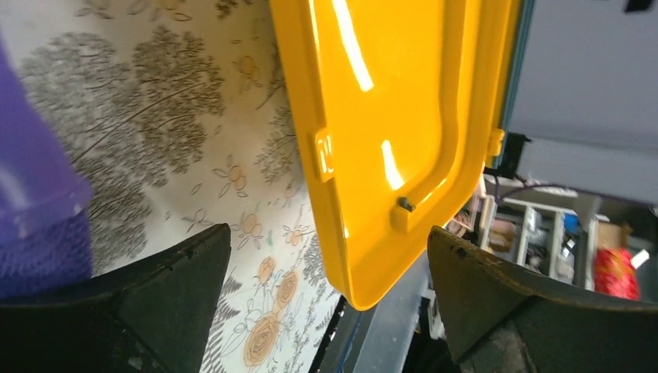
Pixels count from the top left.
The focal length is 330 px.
What distance is the surface at (179, 145) from the camera at, in mm?
157mm
Camera distance of the surface at (469, 231), in mm?
4025mm
What's the range from the camera to the surface at (468, 281), in mm?
102mm
